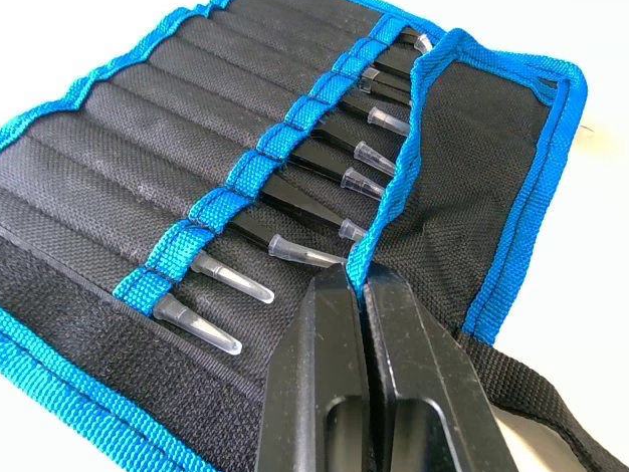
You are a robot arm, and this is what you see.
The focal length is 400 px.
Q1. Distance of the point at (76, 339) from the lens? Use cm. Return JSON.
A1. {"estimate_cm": 9.8}

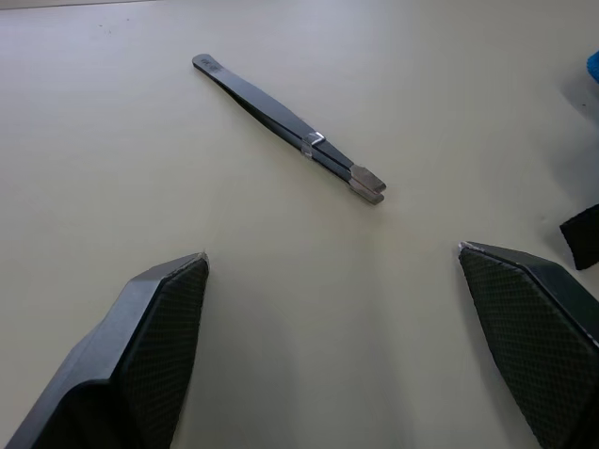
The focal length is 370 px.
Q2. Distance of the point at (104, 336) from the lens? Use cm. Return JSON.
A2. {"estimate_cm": 6.1}

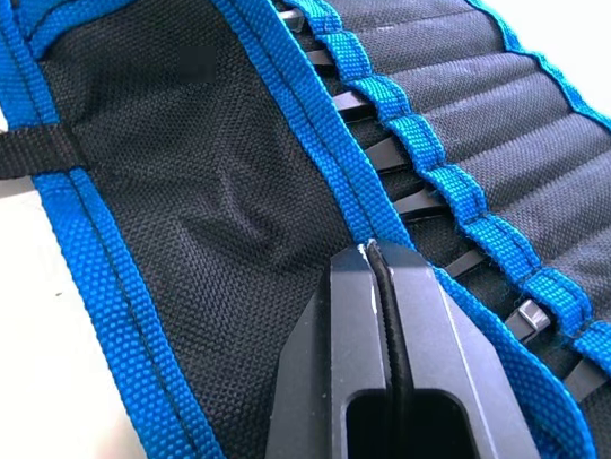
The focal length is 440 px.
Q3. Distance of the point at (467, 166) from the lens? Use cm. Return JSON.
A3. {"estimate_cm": 11.2}

